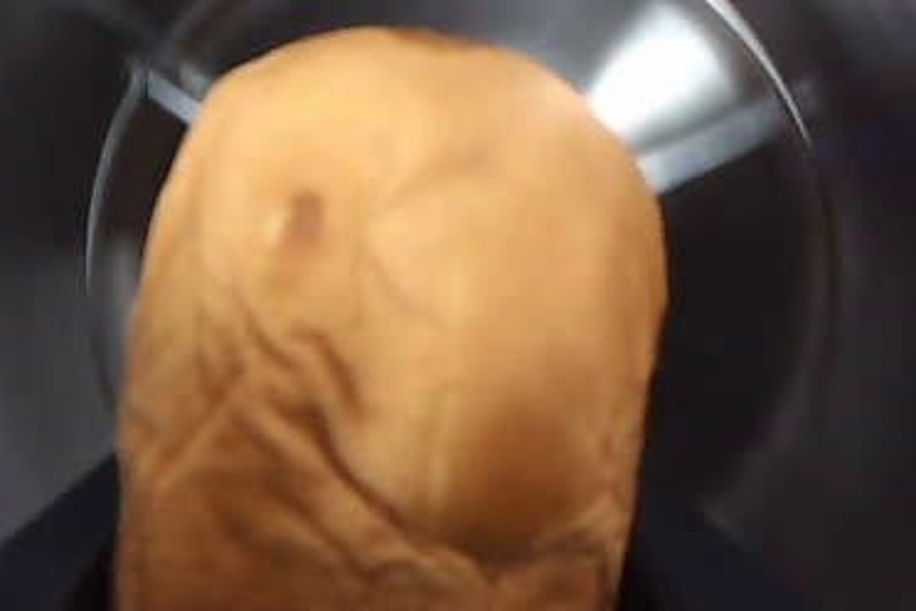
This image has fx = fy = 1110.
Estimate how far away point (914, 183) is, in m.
0.165
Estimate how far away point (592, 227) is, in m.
0.089
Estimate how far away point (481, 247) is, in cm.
8.5
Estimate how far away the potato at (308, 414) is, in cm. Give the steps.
True size: about 4.2 cm
Opposite edges: (125, 388), (637, 461)
Apparent size = sqrt((637 - 125)^2 + (461 - 388)^2) = 517 px
Depth = focal length * true size / apparent size = 1110 * 4.2 / 517 = 9.0 cm
